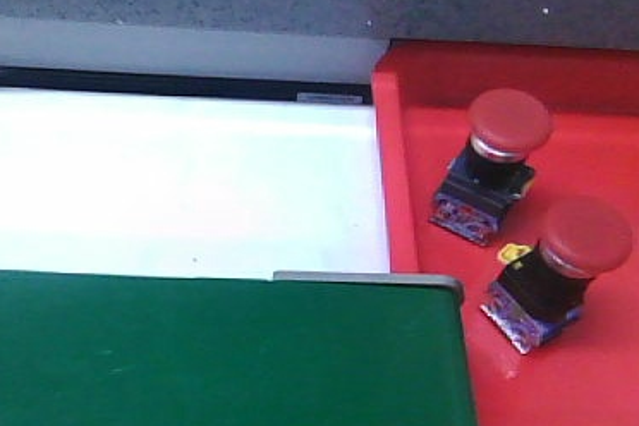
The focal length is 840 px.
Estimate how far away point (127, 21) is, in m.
0.443
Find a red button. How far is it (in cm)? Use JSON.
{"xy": [511, 121], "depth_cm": 38.5}
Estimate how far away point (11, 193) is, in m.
0.454
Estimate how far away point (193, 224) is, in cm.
44.8
